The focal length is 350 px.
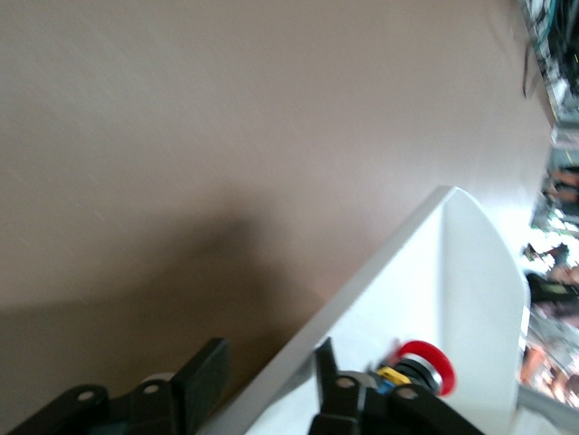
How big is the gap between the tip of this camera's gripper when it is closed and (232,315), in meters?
0.16

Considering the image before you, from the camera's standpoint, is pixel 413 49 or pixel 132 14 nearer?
pixel 132 14

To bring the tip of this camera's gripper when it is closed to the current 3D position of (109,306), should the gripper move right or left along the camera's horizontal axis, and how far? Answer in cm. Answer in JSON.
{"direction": "left", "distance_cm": 11.2}

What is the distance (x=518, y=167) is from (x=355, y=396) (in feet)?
3.58

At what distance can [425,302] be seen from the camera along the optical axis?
0.32 meters

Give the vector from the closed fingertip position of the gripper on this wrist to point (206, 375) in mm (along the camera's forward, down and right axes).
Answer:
(-35, -5, -21)

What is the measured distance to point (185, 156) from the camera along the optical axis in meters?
0.25

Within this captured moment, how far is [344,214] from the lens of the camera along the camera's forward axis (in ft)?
1.33

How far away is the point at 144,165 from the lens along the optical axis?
228 millimetres

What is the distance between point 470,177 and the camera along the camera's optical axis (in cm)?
69.7

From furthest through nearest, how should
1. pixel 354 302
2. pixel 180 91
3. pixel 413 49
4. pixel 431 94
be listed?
pixel 431 94, pixel 413 49, pixel 180 91, pixel 354 302

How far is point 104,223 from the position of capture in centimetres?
21.9

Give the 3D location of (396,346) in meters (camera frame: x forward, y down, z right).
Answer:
(0.286, 0.103, 0.086)

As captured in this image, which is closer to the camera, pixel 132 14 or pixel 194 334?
pixel 132 14

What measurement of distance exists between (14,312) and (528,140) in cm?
118.1

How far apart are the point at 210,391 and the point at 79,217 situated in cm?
13.9

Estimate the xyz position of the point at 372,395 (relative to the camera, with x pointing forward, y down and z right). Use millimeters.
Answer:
(115, 57, 26)

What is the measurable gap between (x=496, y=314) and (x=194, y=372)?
300 mm

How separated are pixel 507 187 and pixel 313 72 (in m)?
0.82

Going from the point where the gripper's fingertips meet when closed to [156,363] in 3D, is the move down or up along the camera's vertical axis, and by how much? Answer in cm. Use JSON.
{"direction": "down", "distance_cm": 4.7}

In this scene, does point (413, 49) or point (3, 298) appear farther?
point (413, 49)

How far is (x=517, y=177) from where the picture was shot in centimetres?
99.8

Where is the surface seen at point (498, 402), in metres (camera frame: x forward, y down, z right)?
(0.350, 0.183, 0.207)

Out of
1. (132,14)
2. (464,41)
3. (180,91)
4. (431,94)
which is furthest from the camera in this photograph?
(464,41)

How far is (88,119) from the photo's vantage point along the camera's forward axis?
7.86 inches

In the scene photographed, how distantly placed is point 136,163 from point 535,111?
1.12m

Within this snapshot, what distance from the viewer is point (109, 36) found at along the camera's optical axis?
0.649 feet
